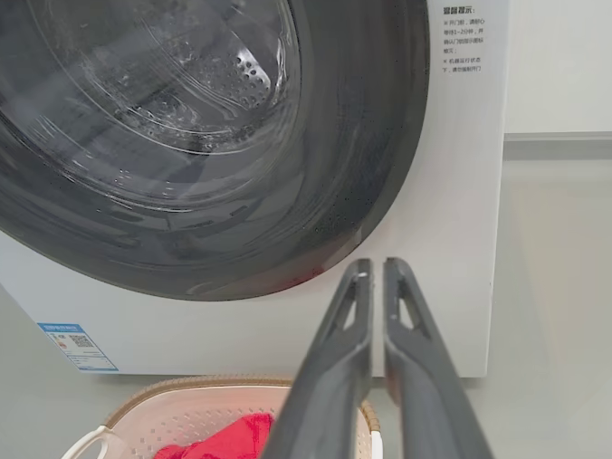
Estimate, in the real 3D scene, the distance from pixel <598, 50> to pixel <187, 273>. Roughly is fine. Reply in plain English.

Close to 89 cm.

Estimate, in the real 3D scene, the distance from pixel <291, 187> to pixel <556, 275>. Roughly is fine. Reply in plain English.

Close to 56 cm.

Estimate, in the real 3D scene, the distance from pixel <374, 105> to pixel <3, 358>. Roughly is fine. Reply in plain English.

Close to 87 cm.

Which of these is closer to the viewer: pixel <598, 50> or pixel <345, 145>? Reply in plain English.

Looks like pixel <345, 145>.

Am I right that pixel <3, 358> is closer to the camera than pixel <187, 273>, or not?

No.

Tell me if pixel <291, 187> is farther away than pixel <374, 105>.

Yes.

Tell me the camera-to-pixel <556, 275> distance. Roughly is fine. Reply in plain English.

Estimated at 73 cm.

